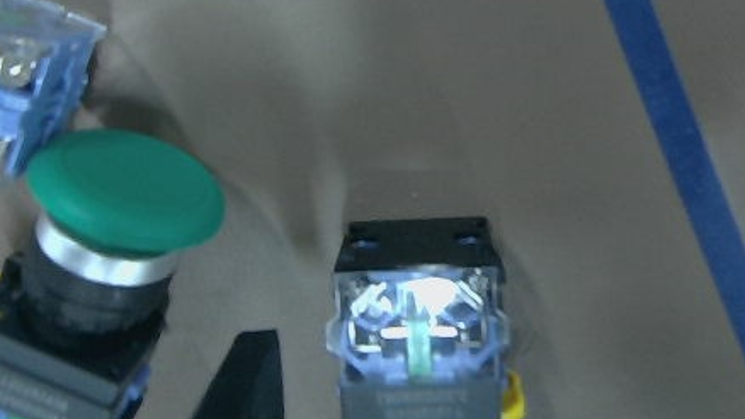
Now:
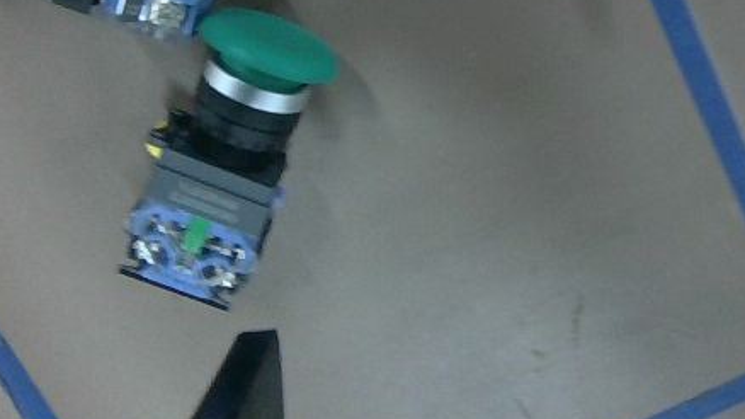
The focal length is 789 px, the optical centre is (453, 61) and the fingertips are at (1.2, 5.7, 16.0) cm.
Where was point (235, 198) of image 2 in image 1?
[65, 395]
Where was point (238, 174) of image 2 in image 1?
[73, 363]
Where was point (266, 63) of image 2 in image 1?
[108, 225]
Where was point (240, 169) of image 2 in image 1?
[77, 355]
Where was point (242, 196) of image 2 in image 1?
[75, 392]
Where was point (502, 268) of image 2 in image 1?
out of view
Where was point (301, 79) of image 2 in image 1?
[157, 244]
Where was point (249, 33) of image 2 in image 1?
[90, 181]
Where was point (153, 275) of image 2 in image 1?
out of view
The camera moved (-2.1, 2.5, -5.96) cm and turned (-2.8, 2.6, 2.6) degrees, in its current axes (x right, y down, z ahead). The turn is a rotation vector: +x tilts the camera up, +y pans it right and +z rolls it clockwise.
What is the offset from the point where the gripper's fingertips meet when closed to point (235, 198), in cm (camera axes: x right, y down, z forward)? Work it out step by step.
In image 1: (65, 395)
Lens distortion: small
With the camera's turn undone = (65, 395) rotated by (2.8, -2.6, -2.6) degrees = (43, 375)
Shift in x = 43 - 235 = -192 px
Pixels from centre = 43 - 453 = -410 px
Depth = (focal length * move right - pixels from centre * move ahead) / shift = (789 * (-2.1) - (-410) * (-5.96)) / (-192) = (-1656.9 - 2443.6) / (-192) = -4100.5 / (-192) = 21.4 cm
Right of the camera = (x - centre x) * depth / focal length = (235 - 453) * 21.4 / 789 = -5.9 cm
Down from the camera = (y - centre y) * depth / focal length = (198 - 61) * 21.4 / 789 = 3.7 cm
Offset = (right, down, depth) - fingertips = (-5.9, 3.7, 21.4) - (1.2, 5.7, 16.0) = (-7.1, -2.0, 5.4) cm
Would closing now pinch that exact spot? no
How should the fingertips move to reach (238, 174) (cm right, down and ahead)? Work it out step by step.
In image 1: (73, 363)
Lens distortion: small
With the camera's turn undone = (73, 363) rotated by (2.8, -2.6, -2.6) degrees = (49, 344)
Shift in x = 49 - 238 = -189 px
Pixels from centre = 49 - 453 = -404 px
Depth = (focal length * move right - pixels from centre * move ahead) / shift = (789 * (-2.1) - (-404) * (-5.96)) / (-189) = (-1656.9 - 2407.84) / (-189) = -4064.74 / (-189) = 21.5 cm
Right of the camera = (x - centre x) * depth / focal length = (238 - 453) * 21.5 / 789 = -5.9 cm
Down from the camera = (y - centre y) * depth / focal length = (174 - 61) * 21.5 / 789 = 3.1 cm
Offset = (right, down, depth) - fingertips = (-5.9, 3.1, 21.5) - (1.2, 5.7, 16.0) = (-7.1, -2.6, 5.5) cm
Would closing now pinch that exact spot? no
